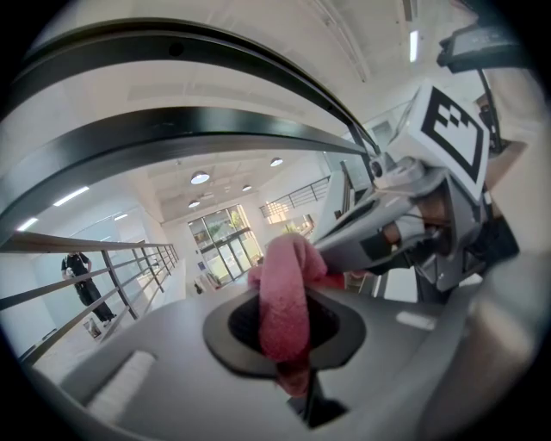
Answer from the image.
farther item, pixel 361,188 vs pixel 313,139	pixel 361,188
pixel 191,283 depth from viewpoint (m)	5.23
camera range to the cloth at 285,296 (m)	0.07
